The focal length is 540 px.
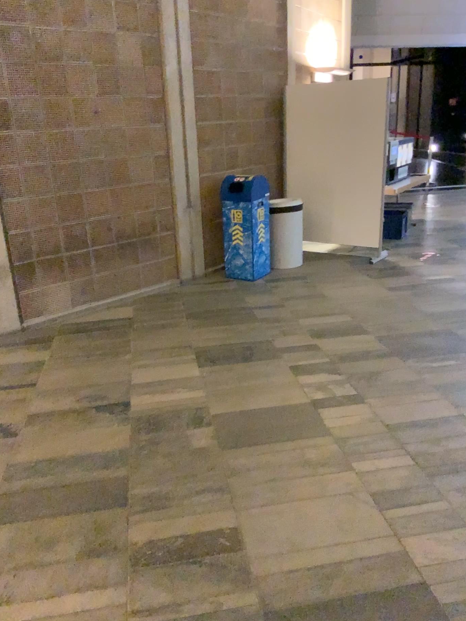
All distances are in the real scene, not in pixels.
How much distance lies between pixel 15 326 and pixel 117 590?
2.99 meters

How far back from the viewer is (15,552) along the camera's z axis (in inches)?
85.4

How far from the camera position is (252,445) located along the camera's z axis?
2797 millimetres

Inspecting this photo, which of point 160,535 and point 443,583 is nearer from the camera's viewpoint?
point 443,583

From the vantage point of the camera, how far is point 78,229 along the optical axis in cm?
469

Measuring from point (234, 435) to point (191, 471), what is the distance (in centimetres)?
37

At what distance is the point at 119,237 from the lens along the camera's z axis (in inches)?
196

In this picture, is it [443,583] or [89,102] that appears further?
[89,102]

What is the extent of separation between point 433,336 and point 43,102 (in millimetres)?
3495

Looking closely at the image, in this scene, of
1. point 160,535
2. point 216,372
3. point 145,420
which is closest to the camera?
point 160,535

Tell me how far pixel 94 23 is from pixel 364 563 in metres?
4.36

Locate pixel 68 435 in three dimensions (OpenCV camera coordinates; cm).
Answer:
(-89, 68, 295)

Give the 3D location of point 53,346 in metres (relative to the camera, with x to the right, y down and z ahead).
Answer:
(-1.38, 0.28, 4.16)

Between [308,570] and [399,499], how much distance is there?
0.58m

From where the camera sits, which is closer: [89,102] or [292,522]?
[292,522]

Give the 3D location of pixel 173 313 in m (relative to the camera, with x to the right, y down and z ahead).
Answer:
(-0.52, 0.03, 4.69)

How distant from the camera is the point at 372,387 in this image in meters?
3.32

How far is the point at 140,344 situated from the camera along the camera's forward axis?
13.5ft

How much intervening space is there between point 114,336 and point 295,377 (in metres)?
1.57

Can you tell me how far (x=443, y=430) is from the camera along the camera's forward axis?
283 cm

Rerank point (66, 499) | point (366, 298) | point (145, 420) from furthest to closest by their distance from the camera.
point (366, 298) → point (145, 420) → point (66, 499)

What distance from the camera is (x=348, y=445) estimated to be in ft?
9.03

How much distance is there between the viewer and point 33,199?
433 cm
